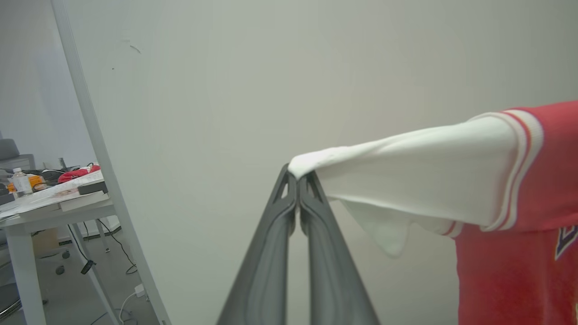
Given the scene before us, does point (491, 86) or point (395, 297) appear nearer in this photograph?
point (491, 86)

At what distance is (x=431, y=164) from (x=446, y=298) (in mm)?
622

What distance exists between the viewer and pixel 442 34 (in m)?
0.39

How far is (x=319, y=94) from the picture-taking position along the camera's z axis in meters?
0.40

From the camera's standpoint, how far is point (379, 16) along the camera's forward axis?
37.1 centimetres

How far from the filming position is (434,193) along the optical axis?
0.12 metres

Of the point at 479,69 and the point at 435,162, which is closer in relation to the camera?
the point at 435,162

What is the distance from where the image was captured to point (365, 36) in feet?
1.24

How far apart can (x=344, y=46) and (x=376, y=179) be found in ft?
1.11

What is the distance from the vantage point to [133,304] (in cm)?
119.9

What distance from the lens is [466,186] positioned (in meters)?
0.12

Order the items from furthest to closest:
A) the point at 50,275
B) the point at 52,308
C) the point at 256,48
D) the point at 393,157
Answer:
the point at 50,275
the point at 52,308
the point at 256,48
the point at 393,157

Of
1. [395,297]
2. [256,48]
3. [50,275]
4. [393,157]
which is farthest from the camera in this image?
[50,275]

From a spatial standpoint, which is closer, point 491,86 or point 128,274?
point 491,86

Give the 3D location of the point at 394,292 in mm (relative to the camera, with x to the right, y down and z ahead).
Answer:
(251, 325, 509)

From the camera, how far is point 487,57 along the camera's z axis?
0.41m

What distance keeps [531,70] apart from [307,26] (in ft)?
1.47

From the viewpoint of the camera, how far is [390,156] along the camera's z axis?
0.11 meters

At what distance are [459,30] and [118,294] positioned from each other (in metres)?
1.97

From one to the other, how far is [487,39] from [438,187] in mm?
472

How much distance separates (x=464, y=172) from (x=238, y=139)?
34.6 centimetres

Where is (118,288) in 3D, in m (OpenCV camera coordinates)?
(-1.093, 0.860, 1.362)

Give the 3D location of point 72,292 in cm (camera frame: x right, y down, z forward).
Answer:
(-144.5, 91.9, 138.1)
